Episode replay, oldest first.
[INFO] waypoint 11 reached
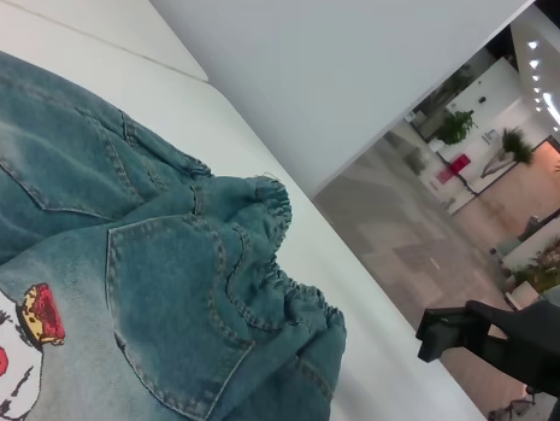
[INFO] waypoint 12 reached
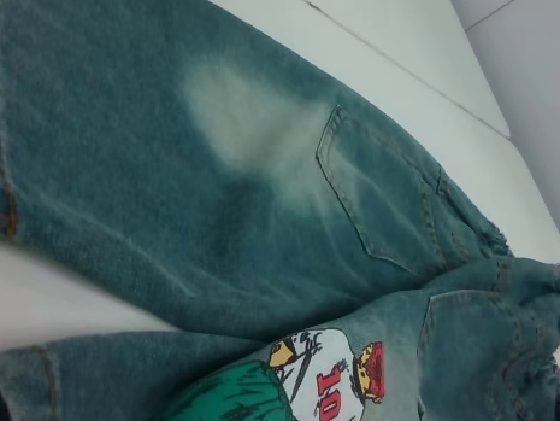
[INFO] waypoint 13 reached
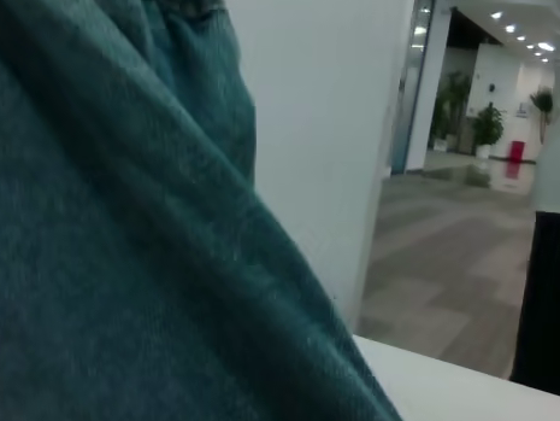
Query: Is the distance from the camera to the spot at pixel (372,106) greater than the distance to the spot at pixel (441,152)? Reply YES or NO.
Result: NO
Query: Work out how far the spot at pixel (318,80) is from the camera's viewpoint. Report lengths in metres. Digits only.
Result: 0.65
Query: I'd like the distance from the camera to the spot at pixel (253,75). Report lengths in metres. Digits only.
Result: 0.67
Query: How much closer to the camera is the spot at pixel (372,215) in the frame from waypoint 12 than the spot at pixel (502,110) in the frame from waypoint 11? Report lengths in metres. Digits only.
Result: 5.58
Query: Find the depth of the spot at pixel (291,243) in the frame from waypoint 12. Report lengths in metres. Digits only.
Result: 0.37
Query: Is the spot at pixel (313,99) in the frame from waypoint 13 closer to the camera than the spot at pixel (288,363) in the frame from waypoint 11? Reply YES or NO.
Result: NO
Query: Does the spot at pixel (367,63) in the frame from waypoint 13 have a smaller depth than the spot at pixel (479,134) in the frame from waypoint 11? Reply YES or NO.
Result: YES
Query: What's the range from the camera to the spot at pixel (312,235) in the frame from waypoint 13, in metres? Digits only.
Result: 0.67
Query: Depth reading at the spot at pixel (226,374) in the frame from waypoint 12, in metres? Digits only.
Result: 0.26
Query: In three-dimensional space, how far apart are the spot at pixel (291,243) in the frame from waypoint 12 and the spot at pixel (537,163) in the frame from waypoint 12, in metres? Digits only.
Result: 0.67
